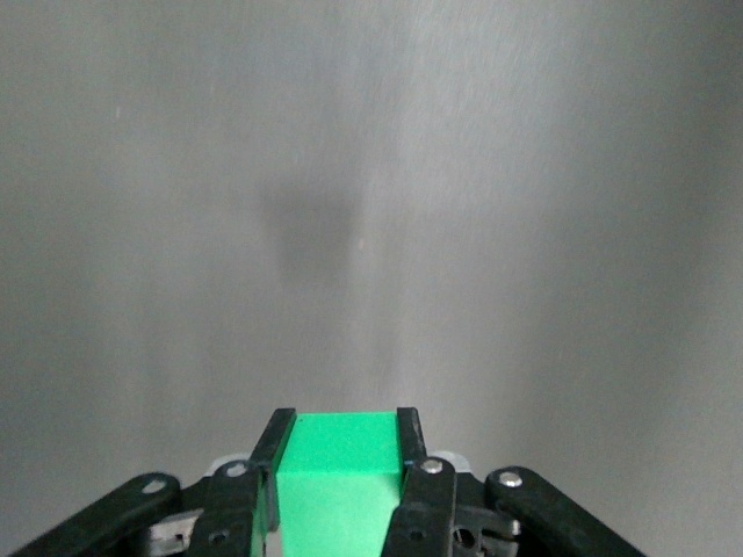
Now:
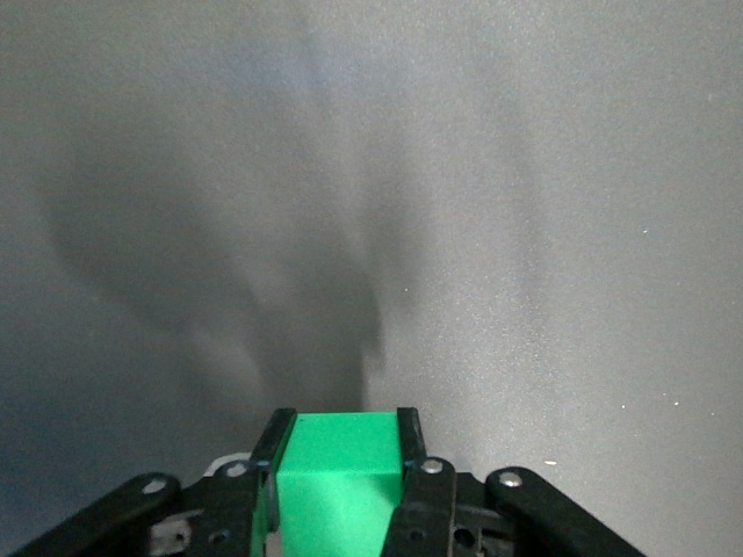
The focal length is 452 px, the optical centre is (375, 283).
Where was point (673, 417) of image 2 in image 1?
out of view
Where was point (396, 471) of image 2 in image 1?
moved
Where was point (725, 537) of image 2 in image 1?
out of view
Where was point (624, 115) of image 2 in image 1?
out of view
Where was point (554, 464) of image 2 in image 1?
out of view
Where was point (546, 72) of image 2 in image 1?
out of view
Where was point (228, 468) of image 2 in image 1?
on the gripper
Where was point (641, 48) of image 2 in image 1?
out of view
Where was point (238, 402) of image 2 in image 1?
out of view
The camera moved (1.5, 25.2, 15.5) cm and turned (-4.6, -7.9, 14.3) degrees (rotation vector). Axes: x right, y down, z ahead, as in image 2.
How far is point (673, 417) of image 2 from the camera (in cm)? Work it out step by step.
Match in image 1: out of view, so can't triangulate
Estimated depth ≈ 19.3 cm
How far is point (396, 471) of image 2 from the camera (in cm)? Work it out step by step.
Match in image 1: it moved, so can't triangulate
Estimated depth ≈ 12.1 cm
